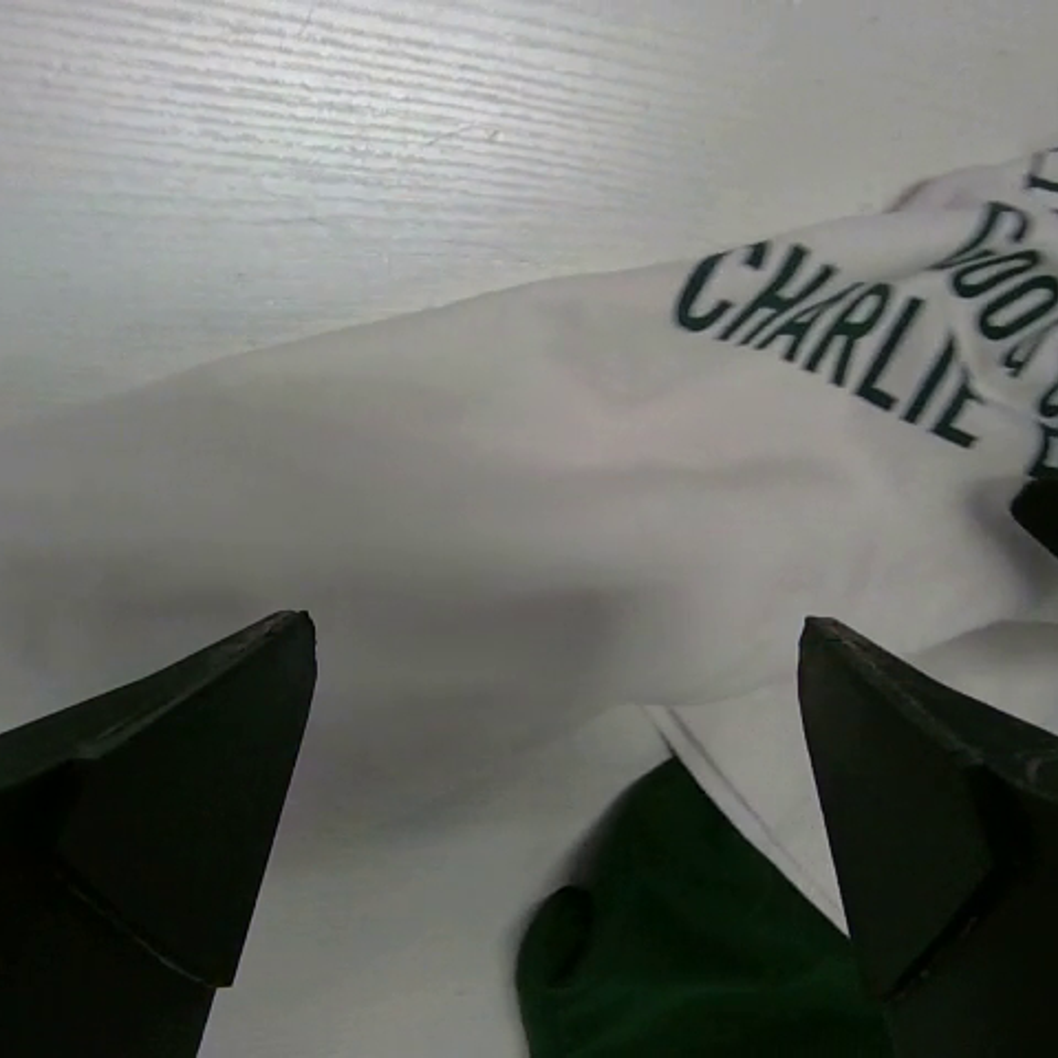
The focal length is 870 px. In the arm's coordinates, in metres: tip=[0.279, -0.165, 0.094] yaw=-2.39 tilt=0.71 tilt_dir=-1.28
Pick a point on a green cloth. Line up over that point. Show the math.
Green cloth: pixel (684, 953)
Where the gripper would land: (451, 527)
Offset right in the image ≈ 0.071 m
Offset up in the image ≈ -0.148 m
Image right, in the arm's axes = (cos(yaw), sin(yaw)) = (cos(-2.39), sin(-2.39)) = (-0.731, -0.683)
Image up, in the arm's axes = (-sin(yaw), cos(yaw)) = (0.683, -0.731)
Move = offset right · image right + offset up · image up = 0.071 · (-0.731, -0.683) + (-0.148) · (0.683, -0.731) = (-0.153, 0.060) m
Goal = tip + move = (0.279, -0.165) + (-0.153, 0.060) = (0.126, -0.105) m
Distance to move = √((-0.153)² + 0.060²) = 0.164 m
Lined up already (within 0.02 m)? 0.164 ≥ 0.02, so no
